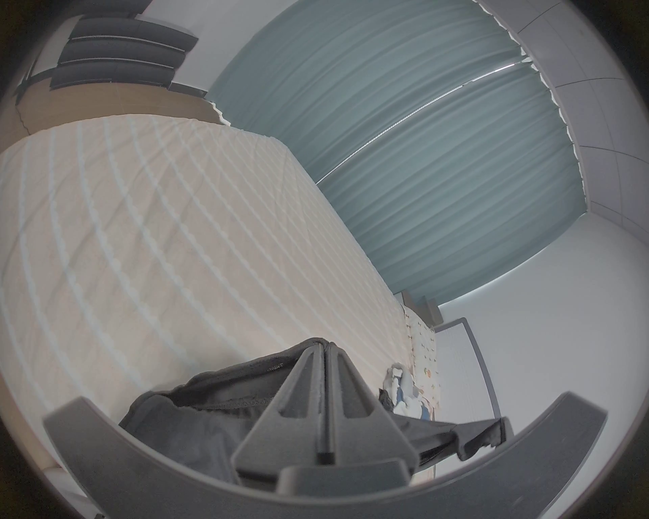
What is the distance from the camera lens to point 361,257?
1.132 meters

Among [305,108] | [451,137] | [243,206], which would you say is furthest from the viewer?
[305,108]

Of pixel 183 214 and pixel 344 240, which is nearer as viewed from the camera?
pixel 183 214

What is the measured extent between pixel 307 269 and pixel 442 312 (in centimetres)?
166.3

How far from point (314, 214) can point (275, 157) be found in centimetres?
37.7

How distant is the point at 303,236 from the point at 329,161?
3.230 ft

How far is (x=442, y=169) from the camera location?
1.114m

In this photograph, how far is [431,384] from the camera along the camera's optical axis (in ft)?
2.727

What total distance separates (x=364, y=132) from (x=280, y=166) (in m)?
0.814

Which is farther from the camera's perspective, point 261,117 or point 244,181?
point 261,117

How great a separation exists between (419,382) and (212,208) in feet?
4.004

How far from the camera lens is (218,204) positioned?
0.404m

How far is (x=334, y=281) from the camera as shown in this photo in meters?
0.695

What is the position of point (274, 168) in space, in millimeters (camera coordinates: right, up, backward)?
(-234, 436, -763)

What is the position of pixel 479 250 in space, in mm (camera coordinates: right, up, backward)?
(1435, 83, -1287)

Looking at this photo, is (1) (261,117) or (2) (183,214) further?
(1) (261,117)

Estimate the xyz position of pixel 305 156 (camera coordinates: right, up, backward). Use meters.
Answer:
(-0.156, 0.876, -1.359)

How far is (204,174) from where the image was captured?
40.2 centimetres

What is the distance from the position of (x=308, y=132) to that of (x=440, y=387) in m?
2.230

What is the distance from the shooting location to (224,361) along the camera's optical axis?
9.99 inches

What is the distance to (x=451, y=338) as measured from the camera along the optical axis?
1208mm

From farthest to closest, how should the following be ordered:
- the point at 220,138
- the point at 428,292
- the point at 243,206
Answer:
the point at 428,292 > the point at 220,138 > the point at 243,206

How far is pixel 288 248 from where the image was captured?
1.848 ft
